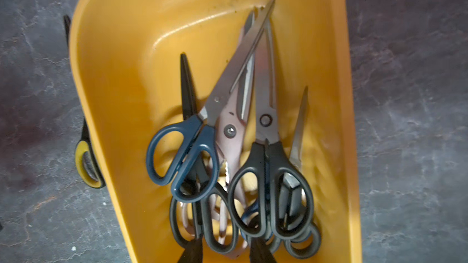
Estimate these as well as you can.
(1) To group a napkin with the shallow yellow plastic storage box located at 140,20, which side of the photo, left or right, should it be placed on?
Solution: left
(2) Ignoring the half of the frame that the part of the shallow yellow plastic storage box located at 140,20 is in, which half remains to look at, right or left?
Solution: right
